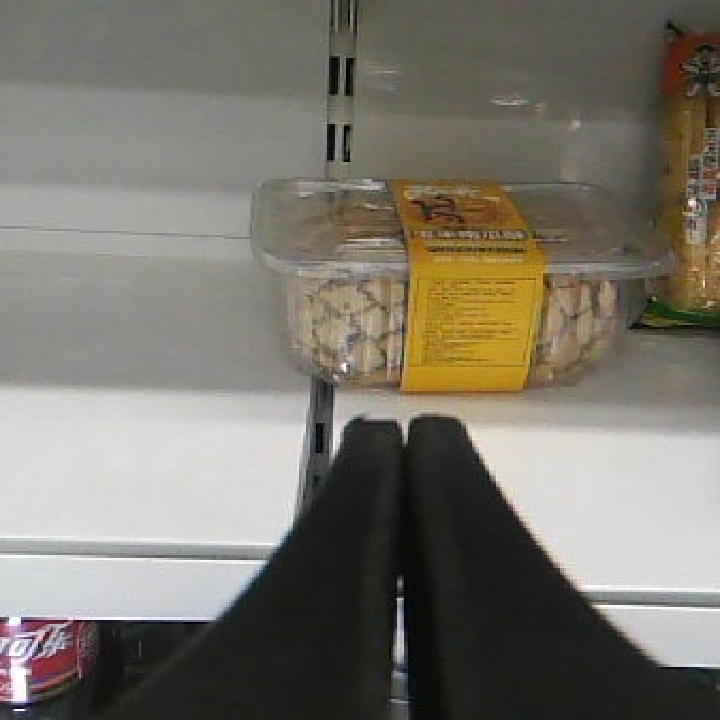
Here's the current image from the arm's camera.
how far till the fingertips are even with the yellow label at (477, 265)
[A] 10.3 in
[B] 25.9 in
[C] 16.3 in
[C] 16.3 in
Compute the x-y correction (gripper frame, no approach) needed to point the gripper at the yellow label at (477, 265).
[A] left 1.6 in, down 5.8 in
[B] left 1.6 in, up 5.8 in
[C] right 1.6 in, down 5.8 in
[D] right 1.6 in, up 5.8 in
[C] right 1.6 in, down 5.8 in
